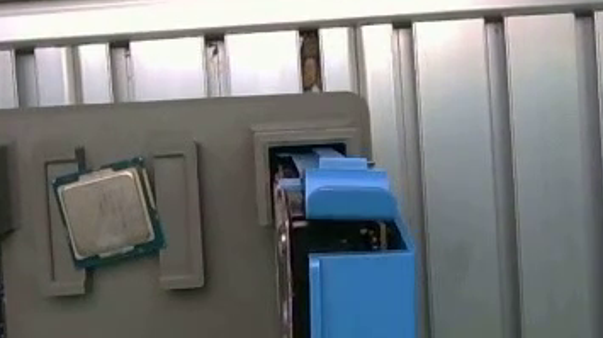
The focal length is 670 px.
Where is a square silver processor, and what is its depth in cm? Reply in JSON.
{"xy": [104, 204], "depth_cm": 26.3}
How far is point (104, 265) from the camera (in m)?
0.276
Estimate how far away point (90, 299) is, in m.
0.277
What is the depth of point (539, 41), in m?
0.290
